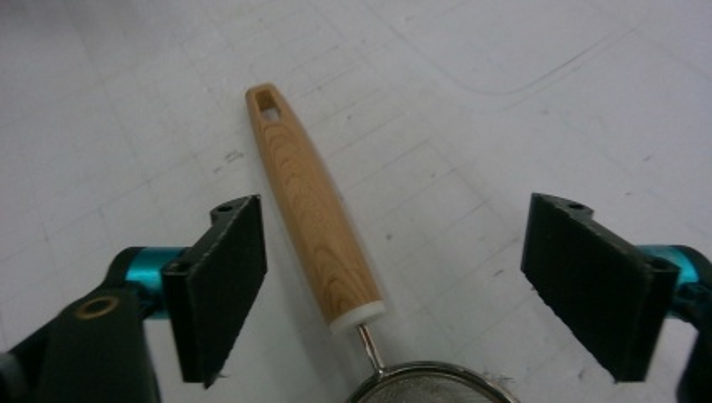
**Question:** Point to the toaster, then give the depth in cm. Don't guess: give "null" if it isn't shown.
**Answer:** null

**Question:** Range to the surface at [521, 333]? Answer in a sentence.
**Answer:** Measured from the camera, the surface at [521, 333] is 13 cm away.

